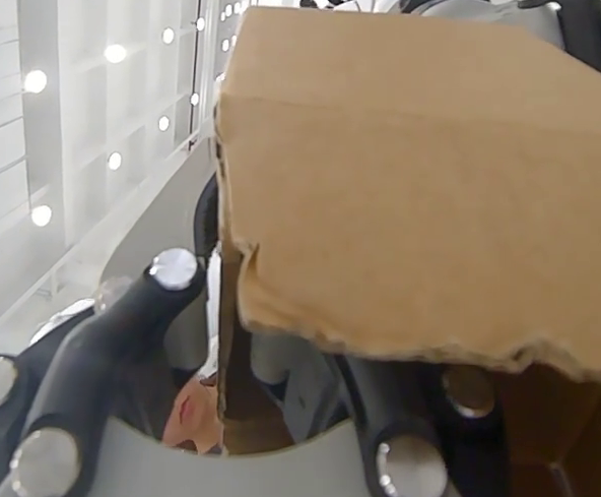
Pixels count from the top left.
### Please tell me the depth of the spot at pixel (417, 190) as seen from the camera. (Unit: centimeters) Number only.
7.4

### What's the camera depth reading for the spot at pixel (349, 429) (centimeters)? Number only.
7.0

### depth from camera for the spot at pixel (128, 176)
(Unit: centimeters) Number only.
640.4

### I need the actual distance from the spot at pixel (417, 190) to the spot at pixel (464, 190), not the on-screen one. (Unit: centimeters) Number only.
0.7

### Please estimate how far the spot at pixel (128, 176) lies from the spot at pixel (349, 429). (Unit: centimeters) Number only.
685.0

